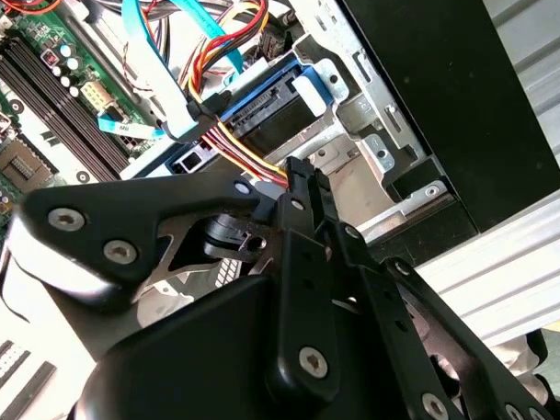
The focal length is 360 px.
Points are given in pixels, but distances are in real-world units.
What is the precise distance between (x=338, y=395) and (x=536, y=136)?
0.384 feet

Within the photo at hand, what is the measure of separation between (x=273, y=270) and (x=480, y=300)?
35.7 cm

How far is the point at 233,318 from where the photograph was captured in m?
0.073

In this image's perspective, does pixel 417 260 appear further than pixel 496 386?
Yes

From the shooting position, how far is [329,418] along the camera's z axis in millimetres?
64

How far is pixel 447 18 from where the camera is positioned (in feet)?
0.376

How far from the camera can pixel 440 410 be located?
69mm

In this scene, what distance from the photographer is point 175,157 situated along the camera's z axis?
161mm

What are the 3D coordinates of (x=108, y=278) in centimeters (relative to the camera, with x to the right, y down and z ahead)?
(-3.1, 1.3, 6.5)

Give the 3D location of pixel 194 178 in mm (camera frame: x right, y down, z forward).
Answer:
(-25, -9, 106)

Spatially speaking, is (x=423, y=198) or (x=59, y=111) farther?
(x=59, y=111)

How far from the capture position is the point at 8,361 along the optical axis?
338 mm

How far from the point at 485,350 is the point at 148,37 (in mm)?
137

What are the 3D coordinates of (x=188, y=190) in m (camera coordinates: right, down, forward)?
(-0.025, -0.005, 0.100)

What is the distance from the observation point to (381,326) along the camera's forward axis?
0.083 metres

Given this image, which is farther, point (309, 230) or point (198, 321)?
point (309, 230)

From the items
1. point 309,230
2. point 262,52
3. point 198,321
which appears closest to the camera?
point 198,321

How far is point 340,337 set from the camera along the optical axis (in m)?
0.083

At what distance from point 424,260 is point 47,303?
133 millimetres

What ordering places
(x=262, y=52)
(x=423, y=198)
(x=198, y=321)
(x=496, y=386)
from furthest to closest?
(x=262, y=52), (x=423, y=198), (x=496, y=386), (x=198, y=321)

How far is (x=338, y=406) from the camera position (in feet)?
0.218

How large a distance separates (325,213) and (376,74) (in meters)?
0.052

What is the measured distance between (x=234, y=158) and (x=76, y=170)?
0.224 meters
